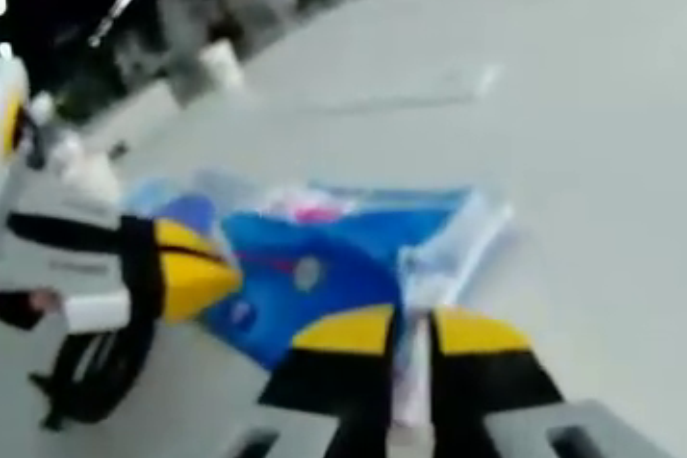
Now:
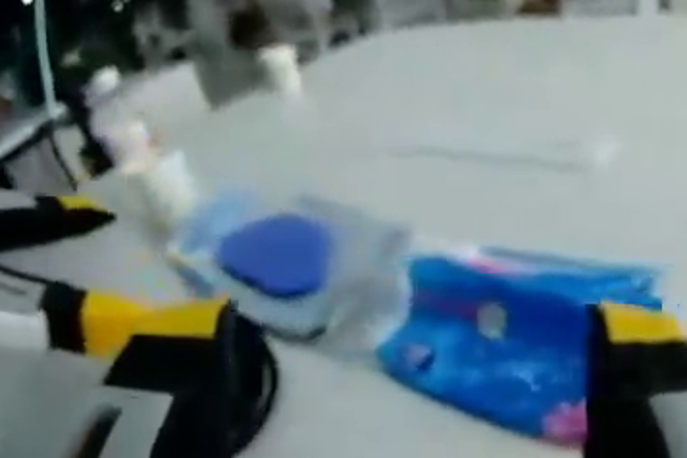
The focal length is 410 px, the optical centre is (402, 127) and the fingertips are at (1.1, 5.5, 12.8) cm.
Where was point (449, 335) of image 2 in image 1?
[269, 292]
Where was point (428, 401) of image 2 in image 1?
[249, 359]
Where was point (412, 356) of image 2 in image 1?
[235, 316]
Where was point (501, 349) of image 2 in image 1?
[317, 301]
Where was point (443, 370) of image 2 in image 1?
[263, 327]
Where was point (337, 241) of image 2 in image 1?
[217, 210]
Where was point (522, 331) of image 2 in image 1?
[338, 283]
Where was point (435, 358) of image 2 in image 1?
[257, 316]
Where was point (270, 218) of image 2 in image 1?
[174, 199]
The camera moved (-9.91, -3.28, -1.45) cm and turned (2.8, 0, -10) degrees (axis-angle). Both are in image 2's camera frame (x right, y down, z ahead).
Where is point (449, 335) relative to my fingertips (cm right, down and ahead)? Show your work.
Match in image 1: (269, 292)
Lens distortion: too large to triangulate
Depth ≈ 19.1 cm
Right of the camera ≈ 2.4 cm
Down from the camera ≈ 10.7 cm
Offset = (right, down, depth) - fingertips = (2.4, 10.7, 19.1) - (1.1, 5.5, 12.8) = (1.3, 5.2, 6.3) cm
Between the fingers? no
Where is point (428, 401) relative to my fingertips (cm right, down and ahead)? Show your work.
Match in image 1: (249, 359)
Lens distortion: too large to triangulate
Depth ≈ 16.6 cm
Right of the camera ≈ 1.2 cm
Down from the camera ≈ 13.3 cm
Offset = (right, down, depth) - fingertips = (1.2, 13.3, 16.6) - (1.1, 5.5, 12.8) = (0.1, 7.8, 3.8) cm
Between the fingers? no
